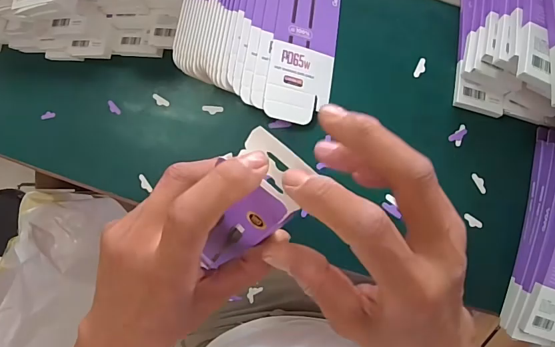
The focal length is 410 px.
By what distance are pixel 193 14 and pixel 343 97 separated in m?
0.16

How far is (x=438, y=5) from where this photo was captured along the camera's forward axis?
392 millimetres

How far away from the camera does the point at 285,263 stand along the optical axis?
0.23 metres

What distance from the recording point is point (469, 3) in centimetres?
36.4

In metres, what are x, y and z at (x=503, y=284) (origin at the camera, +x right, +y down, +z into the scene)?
(0.237, 0.108, 0.364)

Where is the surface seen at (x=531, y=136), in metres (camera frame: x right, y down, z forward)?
(0.269, -0.041, 0.369)

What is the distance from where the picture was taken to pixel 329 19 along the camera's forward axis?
1.286ft

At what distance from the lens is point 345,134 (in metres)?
0.21

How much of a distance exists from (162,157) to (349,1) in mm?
257

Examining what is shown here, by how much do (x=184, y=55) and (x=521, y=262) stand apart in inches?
14.76

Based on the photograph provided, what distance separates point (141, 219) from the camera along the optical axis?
0.23 meters

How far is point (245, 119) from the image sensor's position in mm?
406

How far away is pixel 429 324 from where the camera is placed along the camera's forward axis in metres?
0.20

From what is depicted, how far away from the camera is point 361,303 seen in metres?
0.23

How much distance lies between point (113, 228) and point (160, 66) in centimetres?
23.8

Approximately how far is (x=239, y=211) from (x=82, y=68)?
30.8 centimetres

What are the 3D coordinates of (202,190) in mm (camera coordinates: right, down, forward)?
(-36, 8, 194)
